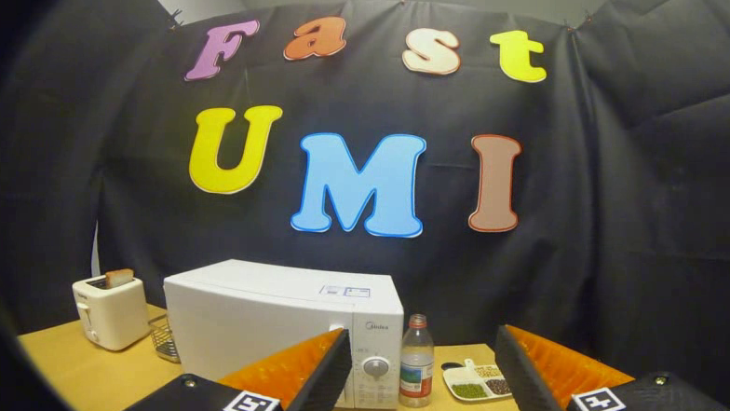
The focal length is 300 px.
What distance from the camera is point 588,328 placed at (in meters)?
0.583

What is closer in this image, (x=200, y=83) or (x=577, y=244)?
(x=577, y=244)

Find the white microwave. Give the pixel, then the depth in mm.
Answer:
(268, 324), 393 mm

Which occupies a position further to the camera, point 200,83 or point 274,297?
point 200,83

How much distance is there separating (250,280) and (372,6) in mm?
1106

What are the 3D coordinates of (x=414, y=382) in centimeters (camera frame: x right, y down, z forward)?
(6.6, 33.4, 41.9)

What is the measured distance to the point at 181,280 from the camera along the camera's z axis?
1.326 feet

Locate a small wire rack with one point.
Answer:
[165, 336]

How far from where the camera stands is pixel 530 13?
838mm

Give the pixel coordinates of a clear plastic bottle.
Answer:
(416, 362)

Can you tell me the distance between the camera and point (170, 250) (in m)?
0.828

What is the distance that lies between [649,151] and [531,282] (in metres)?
0.515

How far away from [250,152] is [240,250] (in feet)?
1.050

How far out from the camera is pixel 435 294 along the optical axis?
0.739 m

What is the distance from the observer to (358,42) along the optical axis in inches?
34.83

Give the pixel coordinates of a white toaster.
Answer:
(108,313)

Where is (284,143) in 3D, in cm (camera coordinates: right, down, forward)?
(-23.8, -20.3, 84.7)

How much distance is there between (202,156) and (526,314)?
3.619 feet

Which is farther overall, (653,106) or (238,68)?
(238,68)

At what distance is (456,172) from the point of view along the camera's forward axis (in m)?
0.767

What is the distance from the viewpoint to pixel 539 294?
700mm
